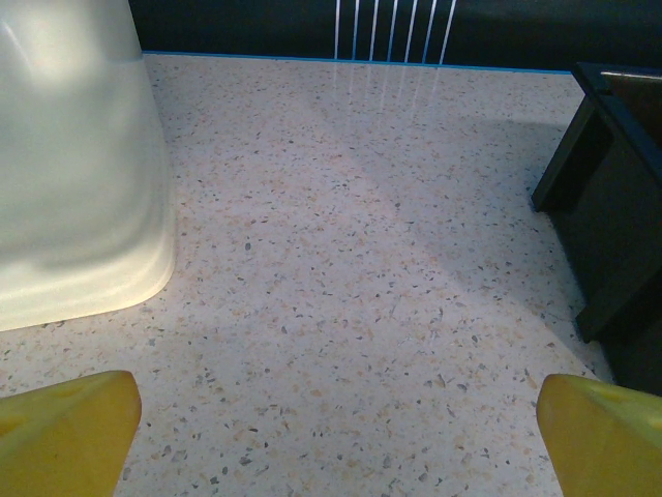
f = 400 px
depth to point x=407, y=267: 8.6 inches.
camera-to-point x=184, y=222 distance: 9.3 inches.
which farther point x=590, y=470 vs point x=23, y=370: Point x=23, y=370.
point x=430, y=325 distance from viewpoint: 7.6 inches.
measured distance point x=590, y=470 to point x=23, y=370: 8.1 inches.
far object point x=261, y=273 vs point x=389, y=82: Point x=389, y=82.
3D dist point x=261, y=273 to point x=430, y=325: 3.5 inches.
